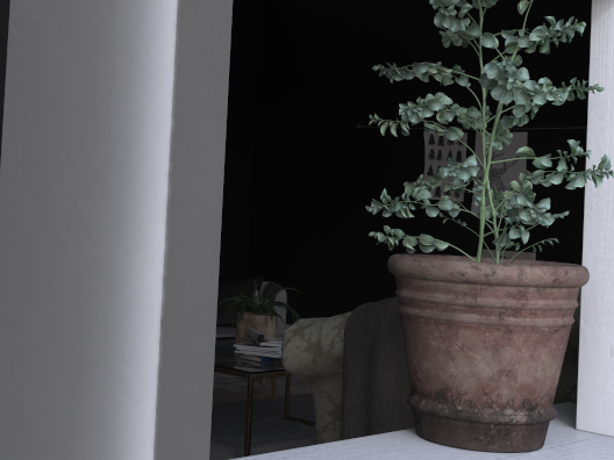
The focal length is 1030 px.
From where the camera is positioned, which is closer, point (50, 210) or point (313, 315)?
point (50, 210)

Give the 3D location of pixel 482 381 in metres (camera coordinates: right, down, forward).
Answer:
(0.31, 0.27, 1.90)

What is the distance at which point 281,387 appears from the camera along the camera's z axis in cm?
809

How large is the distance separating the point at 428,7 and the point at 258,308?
12.7ft

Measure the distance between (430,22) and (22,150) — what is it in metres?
7.92

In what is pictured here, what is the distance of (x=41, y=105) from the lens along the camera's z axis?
1.00 metres

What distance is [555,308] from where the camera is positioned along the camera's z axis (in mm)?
1903

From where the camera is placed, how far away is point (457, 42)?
2.25 meters

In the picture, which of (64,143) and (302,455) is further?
(302,455)

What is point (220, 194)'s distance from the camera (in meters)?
0.82

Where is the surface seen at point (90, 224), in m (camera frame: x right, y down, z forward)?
(-0.20, 0.00, 0.94)

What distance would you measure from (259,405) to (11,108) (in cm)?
631

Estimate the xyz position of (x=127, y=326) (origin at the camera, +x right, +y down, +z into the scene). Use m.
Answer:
(-0.16, 0.09, 0.90)

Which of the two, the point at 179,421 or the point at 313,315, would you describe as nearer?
the point at 179,421

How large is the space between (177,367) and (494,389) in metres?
1.15

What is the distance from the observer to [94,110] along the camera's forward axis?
3.09 feet

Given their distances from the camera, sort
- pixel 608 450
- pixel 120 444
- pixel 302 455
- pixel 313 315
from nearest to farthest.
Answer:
pixel 120 444 < pixel 302 455 < pixel 608 450 < pixel 313 315

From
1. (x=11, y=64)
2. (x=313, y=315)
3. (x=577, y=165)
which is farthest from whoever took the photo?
(x=313, y=315)

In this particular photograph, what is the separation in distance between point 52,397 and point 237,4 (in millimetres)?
9119

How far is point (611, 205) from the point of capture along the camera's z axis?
216 centimetres

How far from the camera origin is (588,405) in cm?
219

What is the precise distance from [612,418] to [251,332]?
3.51 metres

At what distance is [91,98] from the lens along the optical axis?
95 cm
